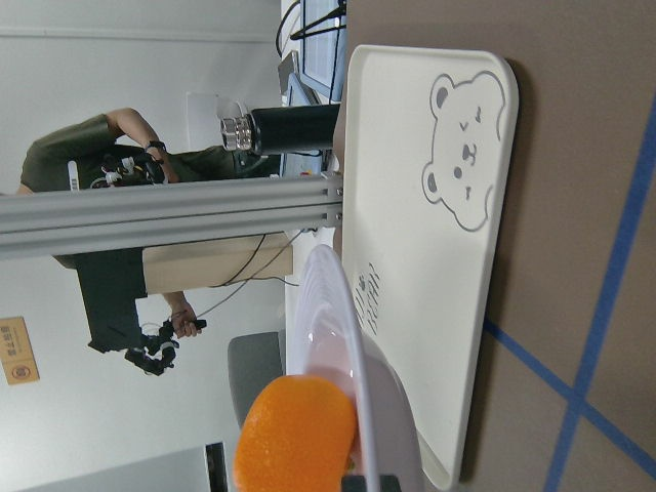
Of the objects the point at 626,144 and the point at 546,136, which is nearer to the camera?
the point at 626,144

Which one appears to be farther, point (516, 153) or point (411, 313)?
point (411, 313)

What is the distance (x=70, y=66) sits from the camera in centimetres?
213.5

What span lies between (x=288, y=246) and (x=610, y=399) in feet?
3.634

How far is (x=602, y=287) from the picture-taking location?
262mm

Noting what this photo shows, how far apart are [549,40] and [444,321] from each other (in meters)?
0.235

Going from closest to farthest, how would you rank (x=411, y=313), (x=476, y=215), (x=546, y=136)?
(x=546, y=136), (x=476, y=215), (x=411, y=313)

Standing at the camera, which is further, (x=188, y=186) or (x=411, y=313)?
(x=188, y=186)

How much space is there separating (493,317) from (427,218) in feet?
0.358

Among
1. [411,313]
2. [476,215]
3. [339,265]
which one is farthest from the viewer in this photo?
[411,313]

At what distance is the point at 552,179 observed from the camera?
0.287 meters

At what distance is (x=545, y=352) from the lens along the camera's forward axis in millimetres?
308

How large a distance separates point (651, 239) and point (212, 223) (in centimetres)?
44.1

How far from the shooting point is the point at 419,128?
41.9 cm

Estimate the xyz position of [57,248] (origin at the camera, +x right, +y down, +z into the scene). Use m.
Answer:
(-0.293, 0.005, 0.512)

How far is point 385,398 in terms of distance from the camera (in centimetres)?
17.7

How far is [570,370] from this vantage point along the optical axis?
29.0 centimetres

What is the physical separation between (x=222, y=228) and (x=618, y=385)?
1.408 ft

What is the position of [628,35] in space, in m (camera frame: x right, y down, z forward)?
(0.148, -0.103, 0.232)

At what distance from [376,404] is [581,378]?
175 mm

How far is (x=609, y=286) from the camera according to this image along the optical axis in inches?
10.16

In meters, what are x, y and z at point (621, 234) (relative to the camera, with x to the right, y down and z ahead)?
(0.154, -0.005, 0.247)

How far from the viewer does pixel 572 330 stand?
11.22 inches
